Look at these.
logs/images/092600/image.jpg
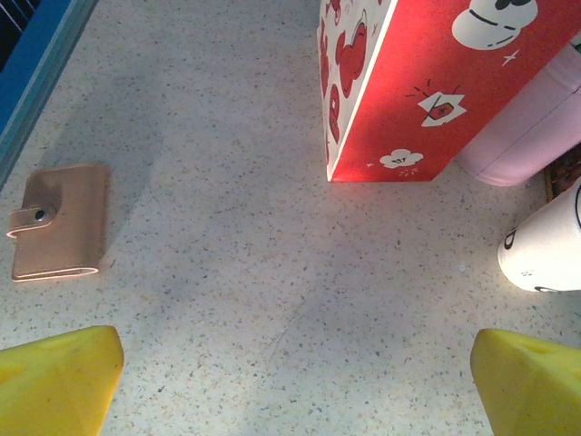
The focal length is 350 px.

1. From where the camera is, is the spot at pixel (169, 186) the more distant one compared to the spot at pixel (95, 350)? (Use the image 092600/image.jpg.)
Yep.
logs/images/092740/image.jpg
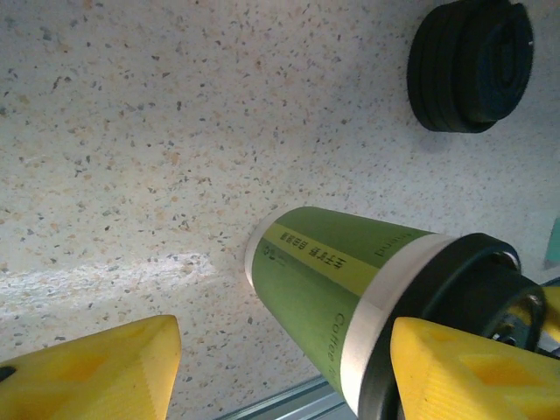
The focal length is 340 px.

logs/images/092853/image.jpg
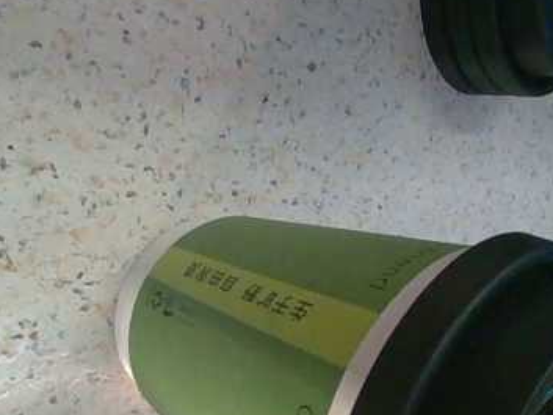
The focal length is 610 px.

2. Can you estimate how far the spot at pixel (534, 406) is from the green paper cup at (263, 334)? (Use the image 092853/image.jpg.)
It's about 0.052 meters.
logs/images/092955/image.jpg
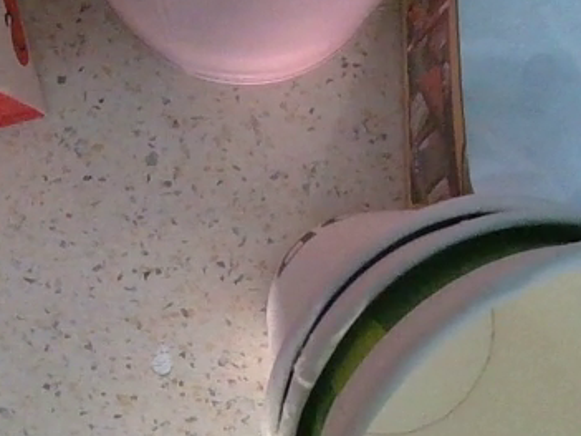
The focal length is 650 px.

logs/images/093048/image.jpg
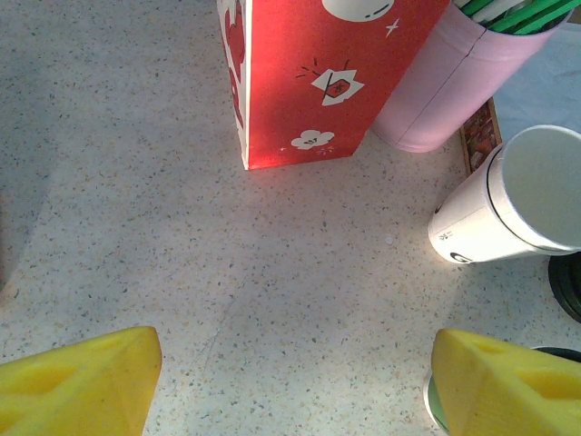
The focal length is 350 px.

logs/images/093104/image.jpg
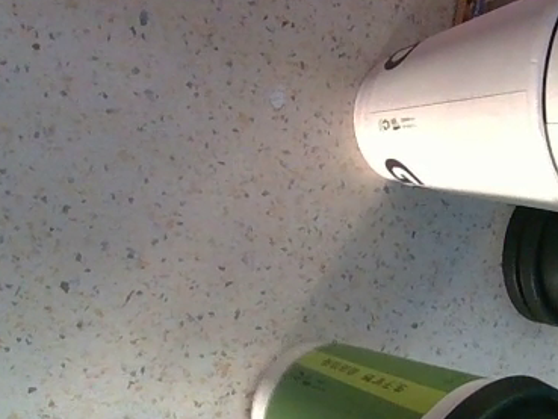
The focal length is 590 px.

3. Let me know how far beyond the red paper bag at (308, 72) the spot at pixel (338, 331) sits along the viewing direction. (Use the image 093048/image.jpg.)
I'd say 0.091 meters.
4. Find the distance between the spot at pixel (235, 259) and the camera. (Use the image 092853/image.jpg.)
Close to 0.146 meters.
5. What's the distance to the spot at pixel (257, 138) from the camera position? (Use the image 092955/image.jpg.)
It's roughly 0.229 meters from the lens.
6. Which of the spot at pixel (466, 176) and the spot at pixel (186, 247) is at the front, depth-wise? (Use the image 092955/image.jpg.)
The spot at pixel (466, 176), by the look of it.
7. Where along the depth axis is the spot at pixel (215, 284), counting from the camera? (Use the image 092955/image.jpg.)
Roughly 0.228 meters.
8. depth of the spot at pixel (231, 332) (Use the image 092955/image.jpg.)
0.229 meters or so.
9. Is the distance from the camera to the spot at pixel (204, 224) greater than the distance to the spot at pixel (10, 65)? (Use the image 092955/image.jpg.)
Yep.
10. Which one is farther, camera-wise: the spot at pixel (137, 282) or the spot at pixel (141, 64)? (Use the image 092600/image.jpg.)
It would be the spot at pixel (141, 64).
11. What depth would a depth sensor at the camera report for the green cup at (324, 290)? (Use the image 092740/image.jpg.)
Maybe 0.130 meters.
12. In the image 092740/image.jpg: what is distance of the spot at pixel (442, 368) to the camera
The camera is 0.065 meters from the spot at pixel (442, 368).
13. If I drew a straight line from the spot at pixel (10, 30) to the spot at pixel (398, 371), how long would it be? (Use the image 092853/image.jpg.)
Roughly 0.119 meters in a straight line.
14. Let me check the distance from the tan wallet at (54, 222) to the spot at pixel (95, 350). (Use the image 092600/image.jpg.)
Best guess: 0.285 meters.
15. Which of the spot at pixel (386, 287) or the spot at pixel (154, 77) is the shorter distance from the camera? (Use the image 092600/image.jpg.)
the spot at pixel (386, 287)
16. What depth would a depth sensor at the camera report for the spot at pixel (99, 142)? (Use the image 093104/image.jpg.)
Roughly 0.222 meters.
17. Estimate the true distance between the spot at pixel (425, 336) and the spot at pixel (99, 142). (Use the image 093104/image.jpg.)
It's about 0.193 meters.
